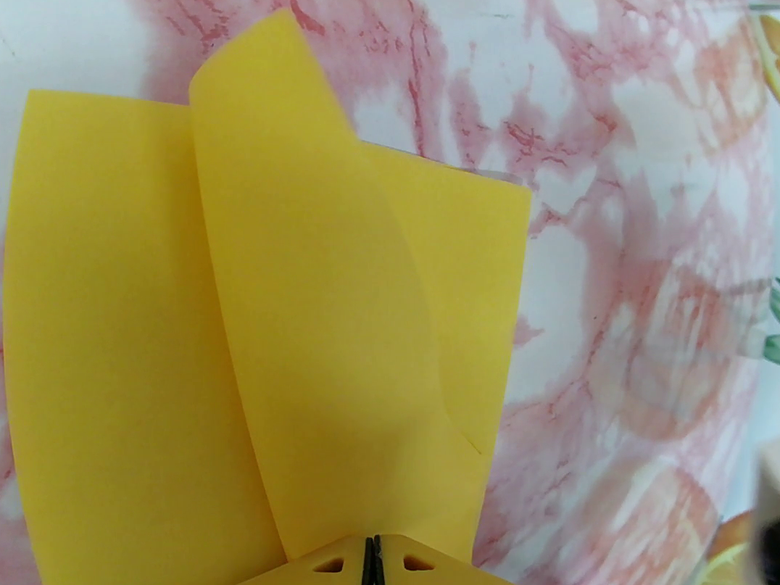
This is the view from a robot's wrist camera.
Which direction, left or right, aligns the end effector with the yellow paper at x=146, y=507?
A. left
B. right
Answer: A. left
